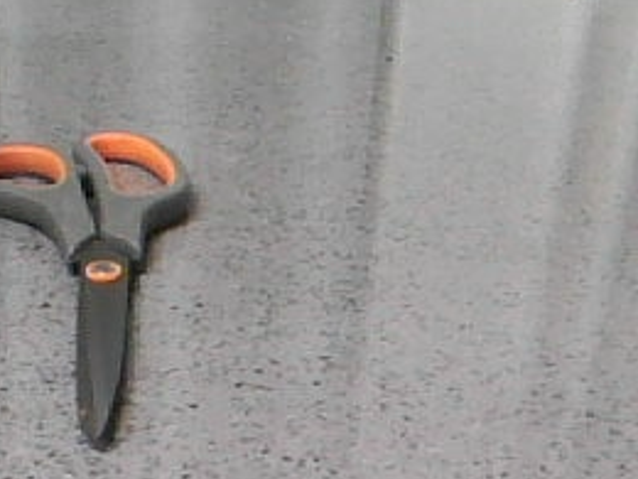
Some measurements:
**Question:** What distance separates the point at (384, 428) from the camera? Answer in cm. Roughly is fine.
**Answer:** roughly 30 cm

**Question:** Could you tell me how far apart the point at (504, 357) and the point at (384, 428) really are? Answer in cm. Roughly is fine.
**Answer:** roughly 6 cm

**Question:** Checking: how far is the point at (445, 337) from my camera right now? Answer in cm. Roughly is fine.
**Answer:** roughly 35 cm

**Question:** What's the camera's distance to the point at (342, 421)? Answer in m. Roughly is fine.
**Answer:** roughly 0.30 m

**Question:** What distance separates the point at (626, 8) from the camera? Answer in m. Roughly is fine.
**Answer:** roughly 0.76 m

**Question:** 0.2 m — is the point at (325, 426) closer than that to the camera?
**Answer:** no

